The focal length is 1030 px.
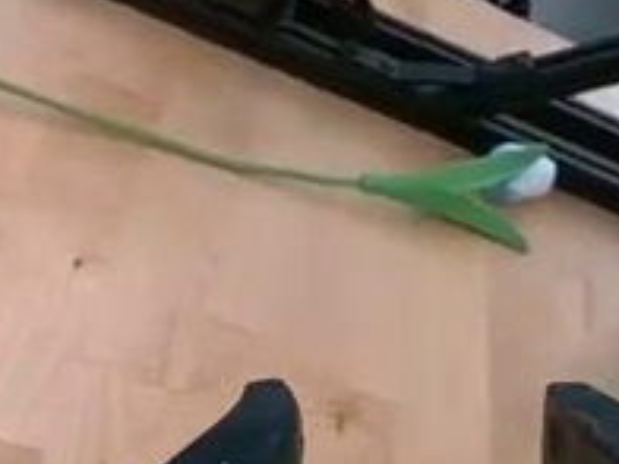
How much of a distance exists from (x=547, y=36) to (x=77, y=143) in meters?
0.394

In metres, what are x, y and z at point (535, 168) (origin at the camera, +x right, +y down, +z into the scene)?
(0.128, -0.035, 0.579)

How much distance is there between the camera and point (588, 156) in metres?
0.626

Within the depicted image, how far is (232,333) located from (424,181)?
15.7cm

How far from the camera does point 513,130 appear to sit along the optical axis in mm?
613

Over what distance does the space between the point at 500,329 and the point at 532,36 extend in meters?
0.295

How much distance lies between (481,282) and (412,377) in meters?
0.088

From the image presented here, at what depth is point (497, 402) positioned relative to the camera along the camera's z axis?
483 millimetres

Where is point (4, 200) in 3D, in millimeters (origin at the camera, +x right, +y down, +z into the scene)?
(-132, -13, 447)

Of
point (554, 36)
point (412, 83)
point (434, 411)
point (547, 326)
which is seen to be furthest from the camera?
point (554, 36)

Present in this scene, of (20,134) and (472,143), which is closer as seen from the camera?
(20,134)

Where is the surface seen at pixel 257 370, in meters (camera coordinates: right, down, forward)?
(-0.022, 0.060, 0.438)

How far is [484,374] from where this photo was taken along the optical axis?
1.611 feet

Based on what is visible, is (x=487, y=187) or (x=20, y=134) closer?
(x=20, y=134)

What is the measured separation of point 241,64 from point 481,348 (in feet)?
0.686

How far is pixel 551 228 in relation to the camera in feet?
1.946

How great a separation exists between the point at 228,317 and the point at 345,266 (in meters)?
0.075

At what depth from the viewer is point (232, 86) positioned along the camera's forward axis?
56.3 centimetres

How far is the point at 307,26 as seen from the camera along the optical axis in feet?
2.011

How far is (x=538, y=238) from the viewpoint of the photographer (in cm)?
58.2

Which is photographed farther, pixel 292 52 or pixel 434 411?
pixel 292 52

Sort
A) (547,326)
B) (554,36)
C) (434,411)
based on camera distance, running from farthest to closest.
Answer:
(554,36)
(547,326)
(434,411)

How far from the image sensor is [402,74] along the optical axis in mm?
598
